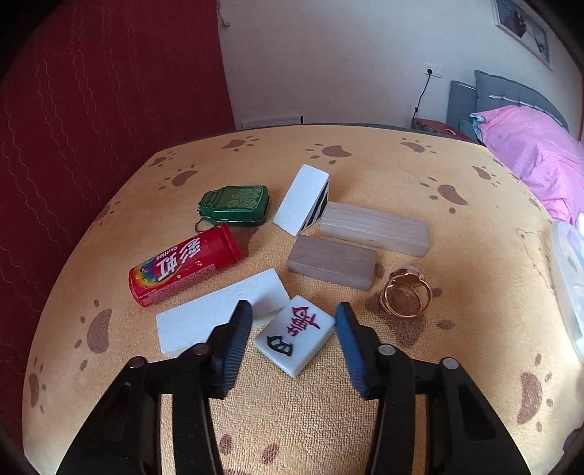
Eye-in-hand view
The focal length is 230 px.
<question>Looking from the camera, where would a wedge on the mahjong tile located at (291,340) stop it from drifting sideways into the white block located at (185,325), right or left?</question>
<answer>left</answer>
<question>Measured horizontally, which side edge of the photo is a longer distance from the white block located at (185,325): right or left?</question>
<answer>right</answer>
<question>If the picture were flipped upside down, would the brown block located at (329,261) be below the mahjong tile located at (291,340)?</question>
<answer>yes</answer>
